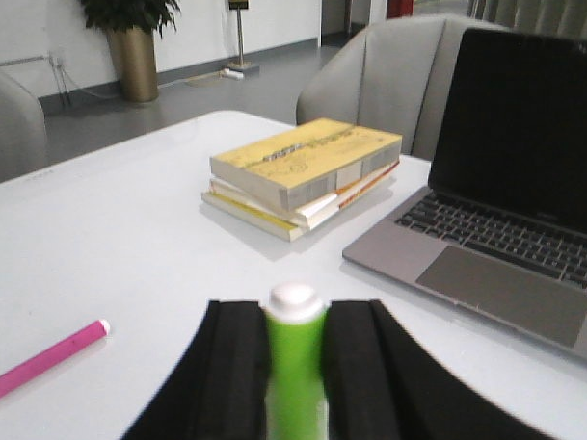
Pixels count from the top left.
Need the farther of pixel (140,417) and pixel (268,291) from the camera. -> pixel (268,291)
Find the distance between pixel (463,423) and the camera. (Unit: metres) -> approx. 0.074 m
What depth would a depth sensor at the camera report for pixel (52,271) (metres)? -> approx. 0.490 m
